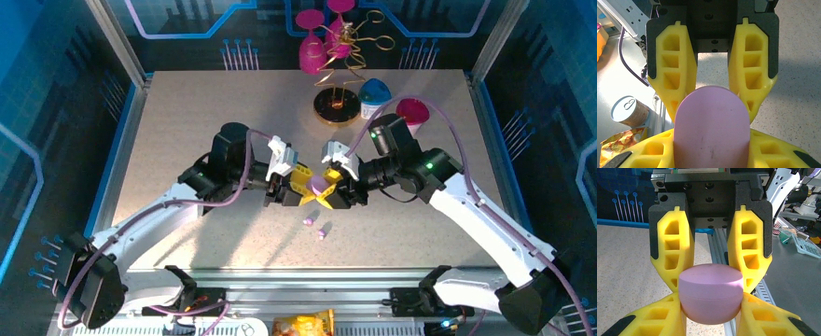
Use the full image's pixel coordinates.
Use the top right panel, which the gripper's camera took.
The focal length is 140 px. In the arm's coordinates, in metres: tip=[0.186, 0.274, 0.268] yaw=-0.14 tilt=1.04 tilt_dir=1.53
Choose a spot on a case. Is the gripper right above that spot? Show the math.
Case: at (711, 129)
Going straight down, the gripper lands at: (711, 136)
Offset right in the picture ≈ 0.004 m
Offset up in the picture ≈ -0.002 m
Picture right, in the arm's axes = (cos(yaw), sin(yaw)) = (cos(-0.14), sin(-0.14)) = (0.990, -0.140)
Picture up, in the arm's axes = (-sin(yaw), cos(yaw)) = (0.140, 0.990)
Move = offset right × picture right + offset up × picture up = 0.004 × (0.990, -0.140) + (-0.002) × (0.140, 0.990) = (0.004, -0.003) m
New position = tip + move = (0.186, 0.274) + (0.004, -0.003) = (0.190, 0.271) m
Distance to move = √(0.004² + (-0.003)²) = 0.005 m
Lined up (within 0.02 m)? 0.005 < 0.02, so yes
